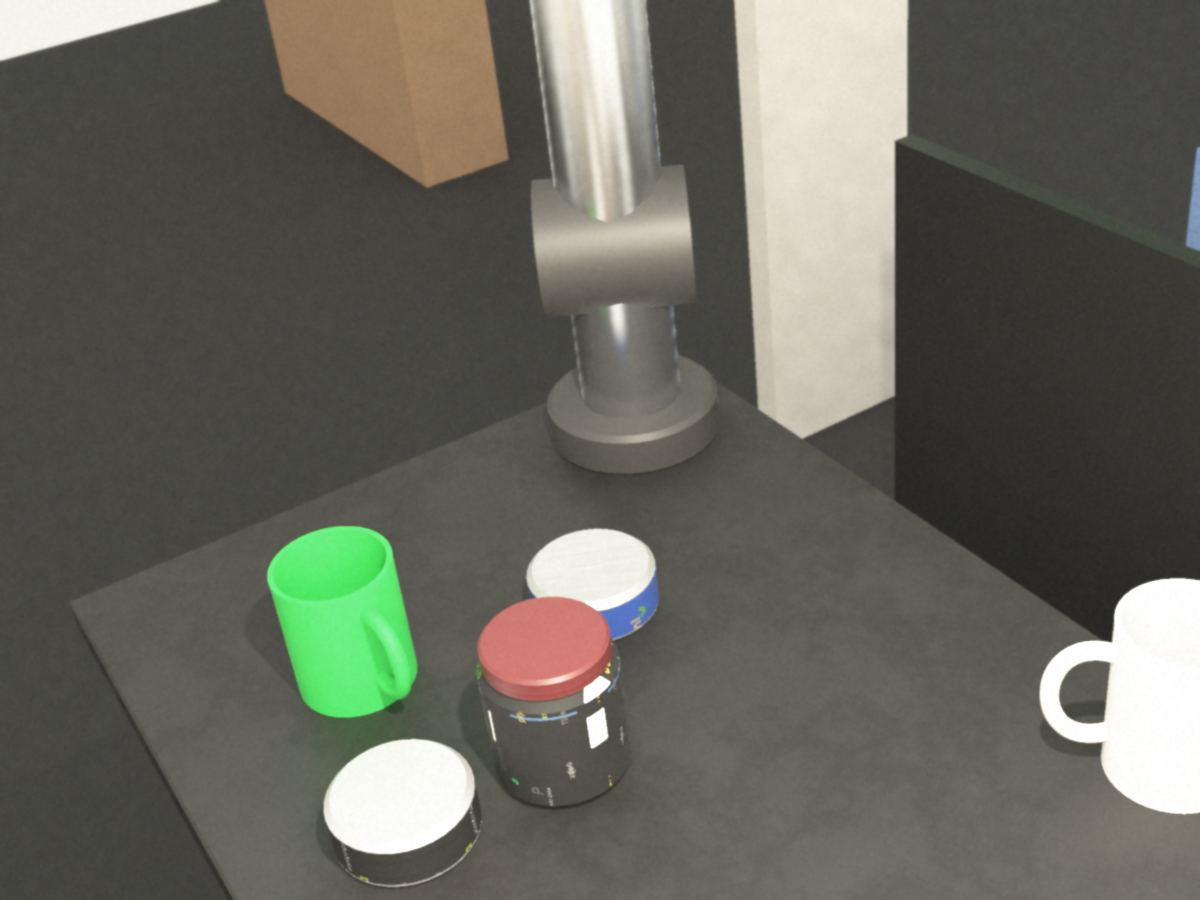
nearer the camera? the can at (599, 576) or the point at (556, 778) the point at (556, 778)
nearer the camera? the point at (544, 574) or the jar at (553, 701) the jar at (553, 701)
nearer the camera? the point at (217, 523) or the mug at (345, 629) the mug at (345, 629)
nearer the camera? the point at (626, 436) or the point at (817, 695) the point at (817, 695)
what is distance of the point at (194, 269) to the camera
Round it. approx. 347 centimeters
Estimate how far from the lens the point at (574, 563) is. Round it. approx. 102 centimeters
